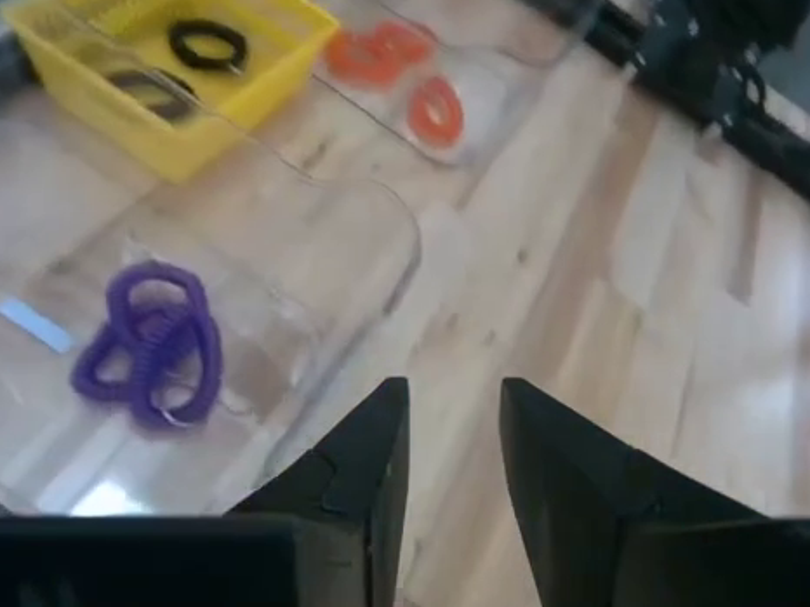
### If a person has spotted the purple spring keychain seen at x=157, y=329, is looking rightward in the picture the right advice for finding the orange keychain seen at x=435, y=113?
yes

### If I poke the black spring keychain seen at x=200, y=26 on its right side, will it slide toward the centre of the photo?
no

### Sweeping the orange keychain seen at x=435, y=113 farther from the black spring keychain seen at x=200, y=26: fingers go on which side of the orange keychain seen at x=435, y=113, right or left, in the camera view?
left

### Would an on-camera flash light the purple spring keychain seen at x=157, y=329 more strongly than the black spring keychain seen at x=200, y=26?
yes

### If depth is the z coordinate along the optical axis, pointing away from the lens, is the depth of the purple spring keychain seen at x=157, y=329 higher than that of the orange keychain seen at x=435, y=113?
no

### If I push the purple spring keychain seen at x=157, y=329 from its right side, will it move away from the centre or toward the centre of the photo?
away from the centre

